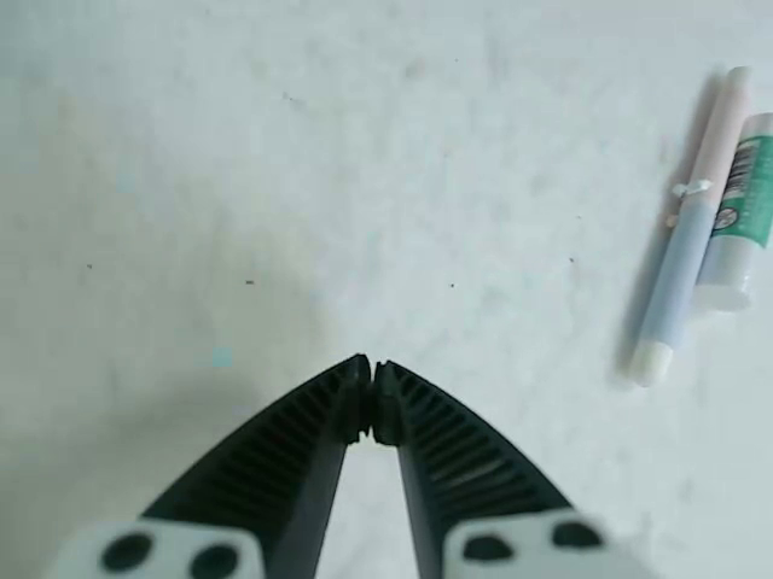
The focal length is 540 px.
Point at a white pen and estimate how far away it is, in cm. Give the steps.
Location: (669, 300)
Opposite edges: (677, 220), (711, 231)
Size in pixels = sqrt((711 - 677)^2 + (231 - 220)^2) = 36 px
Physical size ≈ 1.3 cm
Distance = focal length * physical size / size in pixels = 540 * 1.3 / 36 = 19.5 cm
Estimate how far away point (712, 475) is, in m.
0.201
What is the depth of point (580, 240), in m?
0.187
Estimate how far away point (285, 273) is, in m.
0.147
